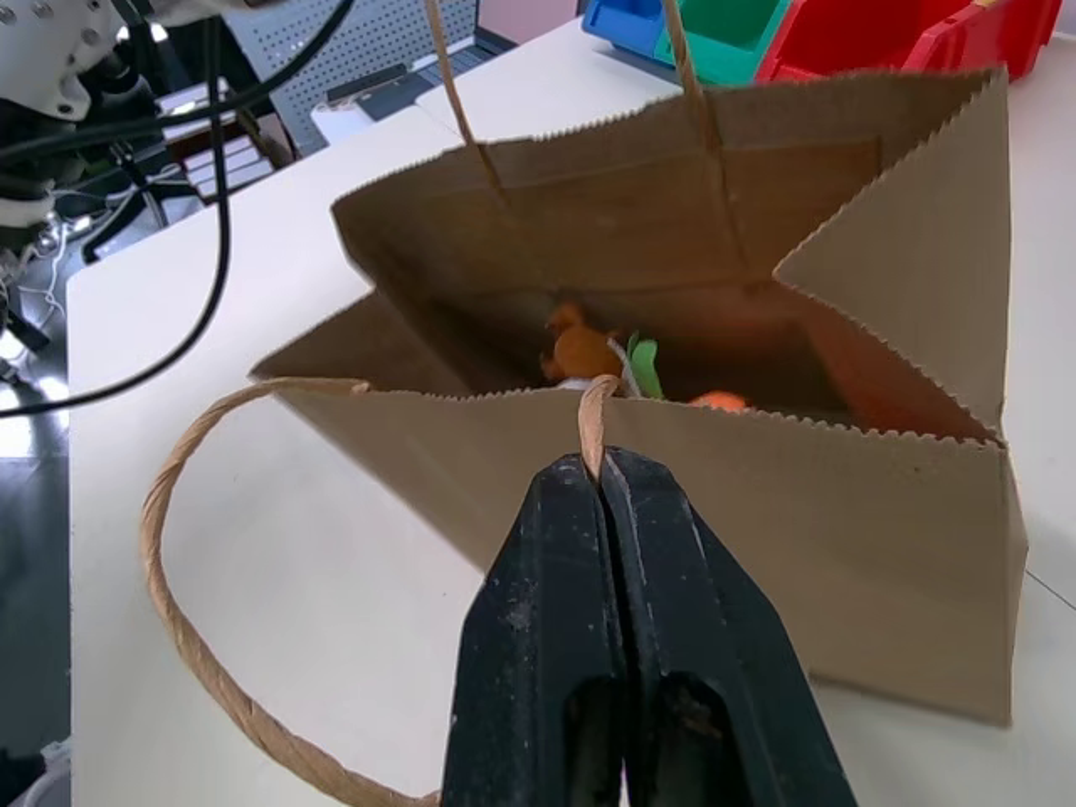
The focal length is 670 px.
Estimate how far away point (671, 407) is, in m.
0.127
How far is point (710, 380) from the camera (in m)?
0.287
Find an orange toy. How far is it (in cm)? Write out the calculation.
Pixel: (580, 352)
Edges: (575, 305), (583, 377)
Size in pixels = sqrt((583 - 575)^2 + (377 - 305)^2) = 72 px
Real size ≈ 3.2 cm
Depth = focal length * real size / size in pixels = 670 * 3.2 / 72 = 29.8 cm
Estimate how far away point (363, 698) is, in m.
0.286
